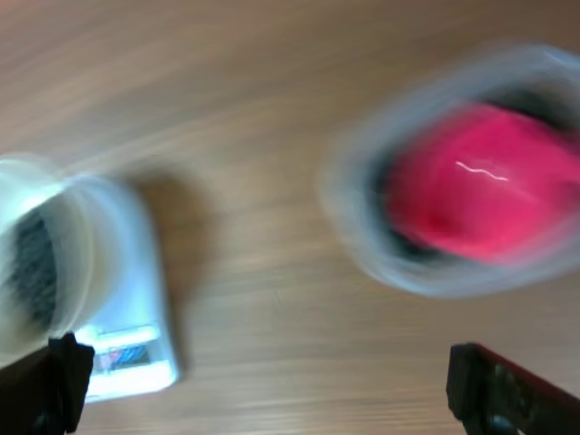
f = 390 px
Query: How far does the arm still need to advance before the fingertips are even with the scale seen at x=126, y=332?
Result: approx. 0.220 m
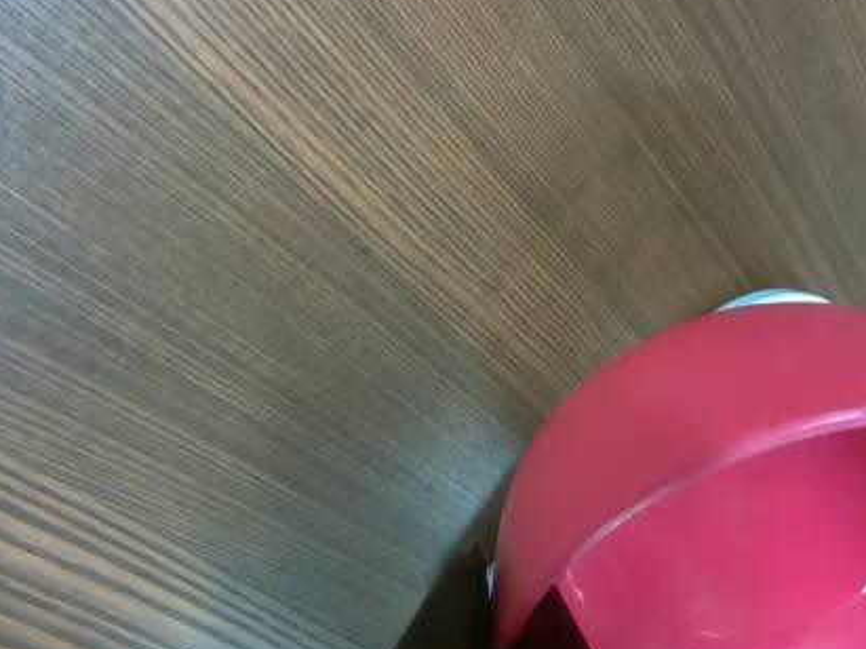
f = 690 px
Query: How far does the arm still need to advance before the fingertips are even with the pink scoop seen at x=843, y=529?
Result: approx. 0.024 m
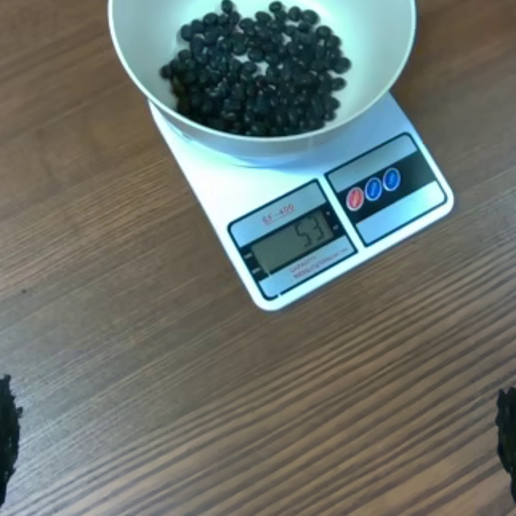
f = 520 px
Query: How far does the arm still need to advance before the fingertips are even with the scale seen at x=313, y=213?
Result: approx. 0.234 m
